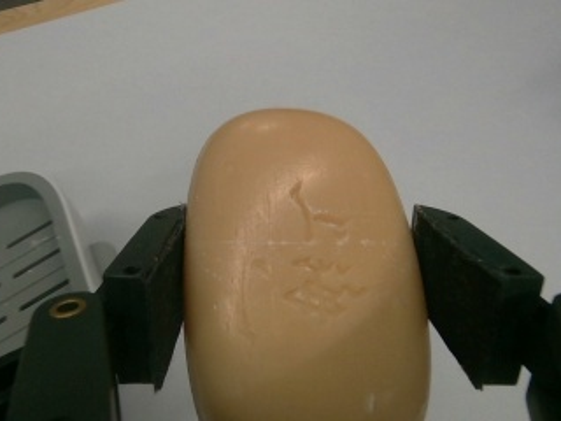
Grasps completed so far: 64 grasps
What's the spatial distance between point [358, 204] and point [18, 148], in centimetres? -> approx 24.9 cm
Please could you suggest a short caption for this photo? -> Tan soap-like bar between gripper fingers
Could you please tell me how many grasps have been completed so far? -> So far, 64 grasps have been completed.
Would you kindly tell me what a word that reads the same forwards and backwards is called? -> A palindrome
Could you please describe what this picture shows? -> A smooth, rounded tan object that looks like a bar of soap sits between two dark gripper fingers above a pale surface, with part of a slotted grey tray at the left.
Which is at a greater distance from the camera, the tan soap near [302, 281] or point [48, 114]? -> Point [48, 114] is further away.
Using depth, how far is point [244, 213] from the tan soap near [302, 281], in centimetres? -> Roughly 2.0 cm in a straight line.
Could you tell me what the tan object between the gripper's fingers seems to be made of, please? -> It seems to be made of soap or a similar waxy material.
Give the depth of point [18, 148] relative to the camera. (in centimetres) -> Point [18, 148] sits about 24.3 cm away.
